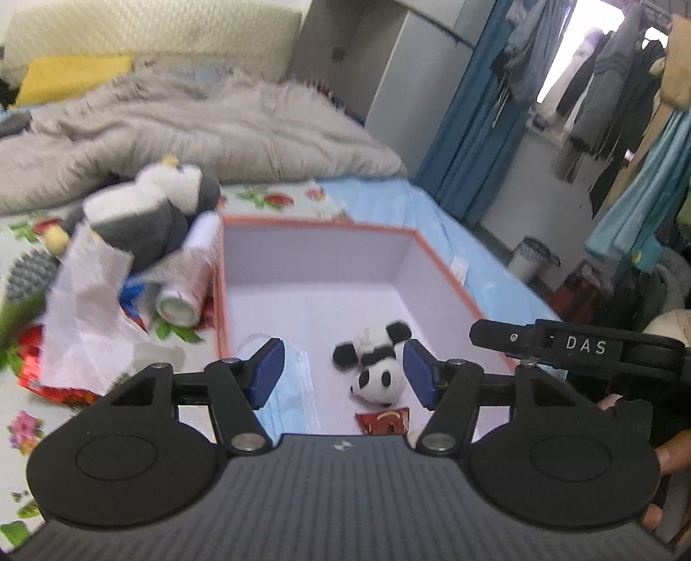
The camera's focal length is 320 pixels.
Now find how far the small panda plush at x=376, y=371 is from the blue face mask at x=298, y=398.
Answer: 0.094 m
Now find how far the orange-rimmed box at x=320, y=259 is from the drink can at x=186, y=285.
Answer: 0.206 m
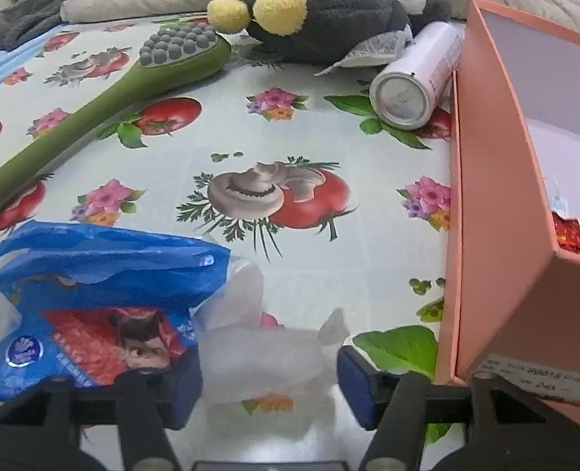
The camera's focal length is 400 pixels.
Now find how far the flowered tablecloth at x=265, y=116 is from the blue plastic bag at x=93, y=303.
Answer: 0.248 m
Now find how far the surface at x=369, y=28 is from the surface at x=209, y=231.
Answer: 0.265 m
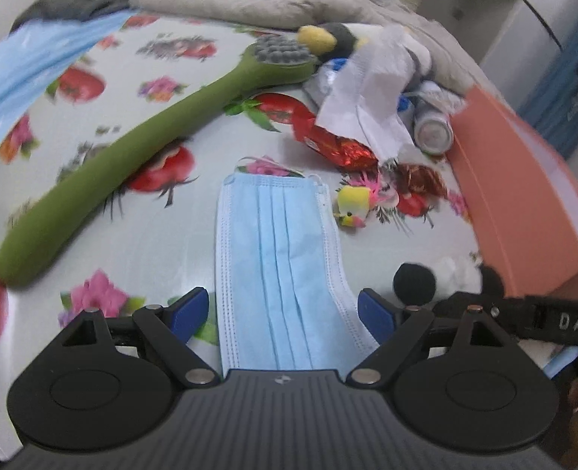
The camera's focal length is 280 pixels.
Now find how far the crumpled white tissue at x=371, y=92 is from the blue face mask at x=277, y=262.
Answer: 0.248 m
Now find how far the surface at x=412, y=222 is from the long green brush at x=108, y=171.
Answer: 0.275 m
